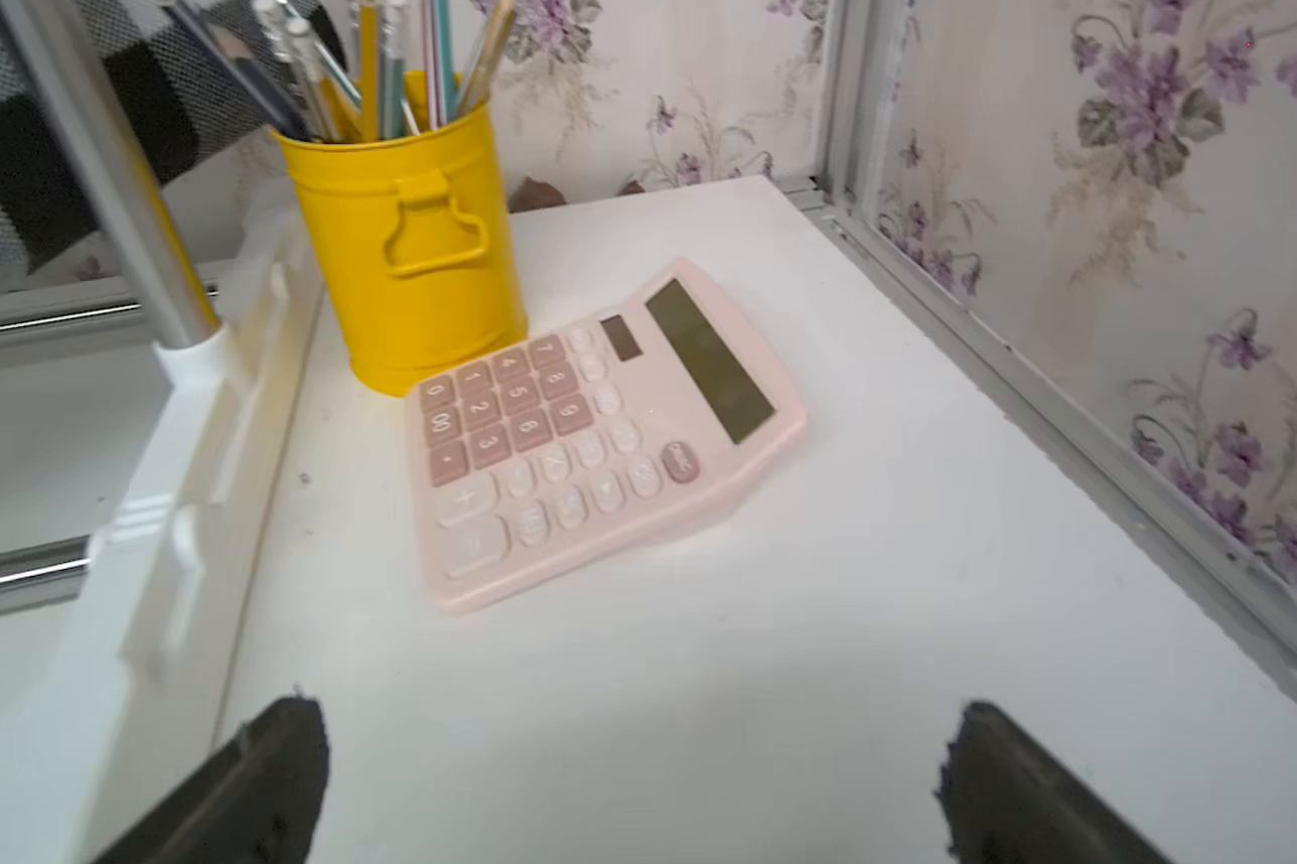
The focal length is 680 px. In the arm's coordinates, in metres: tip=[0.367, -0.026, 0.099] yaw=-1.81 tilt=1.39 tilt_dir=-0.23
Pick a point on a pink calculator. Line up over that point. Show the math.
Pink calculator: pixel (588, 442)
Spot straight below the gripper: below the picture
Error right in the picture: about -0.018 m
Error up in the picture: about 0.141 m
Picture right, in the arm's axes = (cos(yaw), sin(yaw)) = (cos(-1.81), sin(-1.81)) = (-0.237, -0.972)
Picture up, in the arm's axes = (-sin(yaw), cos(yaw)) = (0.972, -0.237)
Move = error right * picture right + error up * picture up = -0.018 * (-0.237, -0.972) + 0.141 * (0.972, -0.237) = (0.141, -0.016) m
Goal = tip + move = (0.367, -0.026) + (0.141, -0.016) = (0.508, -0.042) m
Distance to move = sqrt(0.141^2 + (-0.016)^2) = 0.142 m
Lined up before moving (within 0.02 m)? 0.142 >= 0.02, so no
